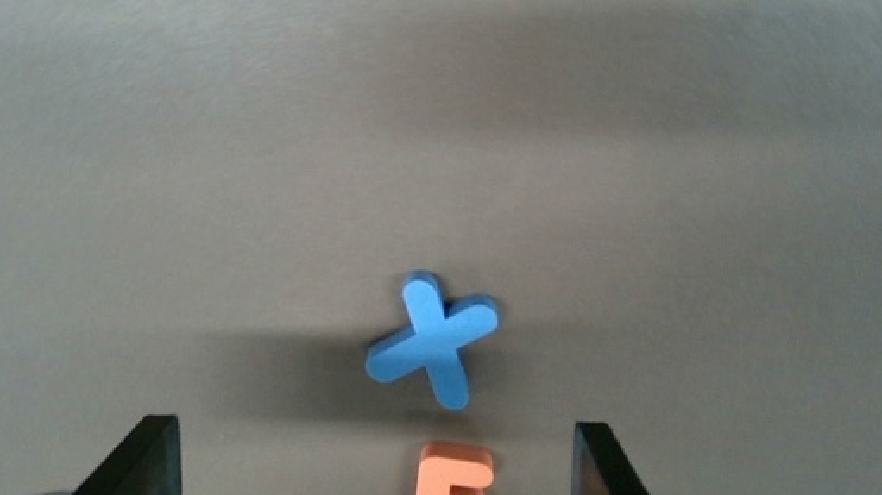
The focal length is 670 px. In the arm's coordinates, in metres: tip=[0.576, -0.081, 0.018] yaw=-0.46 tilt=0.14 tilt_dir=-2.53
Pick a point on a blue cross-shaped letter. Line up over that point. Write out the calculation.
Blue cross-shaped letter: pixel (432, 344)
Where the gripper would land: (389, 402)
Error right in the picture ≈ 0.013 m
Error up in the picture ≈ 0.022 m
Picture right, in the arm's axes = (cos(yaw), sin(yaw)) = (cos(-0.46), sin(-0.46)) = (0.896, -0.444)
Picture up, in the arm's axes = (-sin(yaw), cos(yaw)) = (0.444, 0.896)
Move = error right × picture right + error up × picture up = 0.013 × (0.896, -0.444) + 0.022 × (0.444, 0.896) = (0.021, 0.014) m
New position = tip + move = (0.576, -0.081) + (0.021, 0.014) = (0.597, -0.067) m
Length of the move = √(0.021² + 0.014²) = 0.025 m
Lined up to begin with (within 0.02 m)? 0.025 ≥ 0.02, so no
